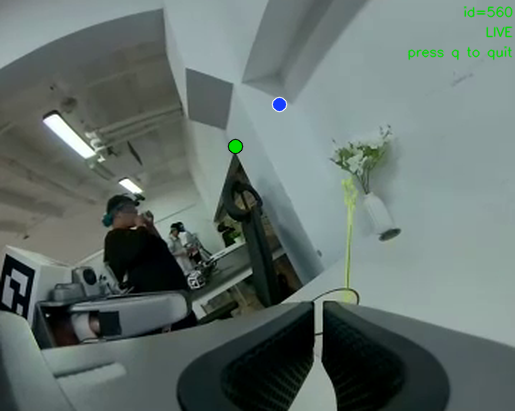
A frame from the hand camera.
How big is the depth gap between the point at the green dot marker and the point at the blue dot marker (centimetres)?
30.2 cm
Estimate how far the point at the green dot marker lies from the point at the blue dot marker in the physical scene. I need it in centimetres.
36.8 cm
